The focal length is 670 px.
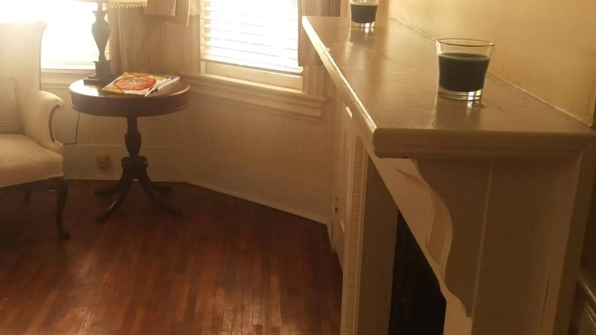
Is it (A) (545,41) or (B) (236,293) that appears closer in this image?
(A) (545,41)

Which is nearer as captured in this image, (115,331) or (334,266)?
(115,331)

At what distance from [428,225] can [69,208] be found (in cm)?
301

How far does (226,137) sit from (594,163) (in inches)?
123

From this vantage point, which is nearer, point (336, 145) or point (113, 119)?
point (336, 145)

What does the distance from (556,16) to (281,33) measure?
2.64m

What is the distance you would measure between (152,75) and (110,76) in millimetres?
217

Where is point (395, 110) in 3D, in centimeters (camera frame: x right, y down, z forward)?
(12, -7, 87)

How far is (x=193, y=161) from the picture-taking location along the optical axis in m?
4.00

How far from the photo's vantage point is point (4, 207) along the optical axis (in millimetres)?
3610

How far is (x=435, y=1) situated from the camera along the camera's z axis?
1.51m

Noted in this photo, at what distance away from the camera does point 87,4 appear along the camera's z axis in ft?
12.5

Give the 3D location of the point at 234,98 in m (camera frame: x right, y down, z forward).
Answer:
(-0.35, -0.38, 3.73)

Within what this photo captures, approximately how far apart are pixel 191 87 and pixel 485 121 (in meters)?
3.18

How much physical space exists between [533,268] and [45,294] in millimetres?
2301

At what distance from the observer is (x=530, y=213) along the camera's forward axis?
89cm

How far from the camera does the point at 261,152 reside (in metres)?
3.72

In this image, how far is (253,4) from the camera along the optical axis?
3.50 meters

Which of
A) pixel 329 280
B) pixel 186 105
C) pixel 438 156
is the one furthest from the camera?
pixel 186 105

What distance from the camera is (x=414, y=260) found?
1896mm

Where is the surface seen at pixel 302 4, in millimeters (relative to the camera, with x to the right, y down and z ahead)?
(20, -748, 3129)

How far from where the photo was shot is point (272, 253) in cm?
318

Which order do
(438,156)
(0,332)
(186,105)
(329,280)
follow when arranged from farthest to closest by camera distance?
(186,105)
(329,280)
(0,332)
(438,156)
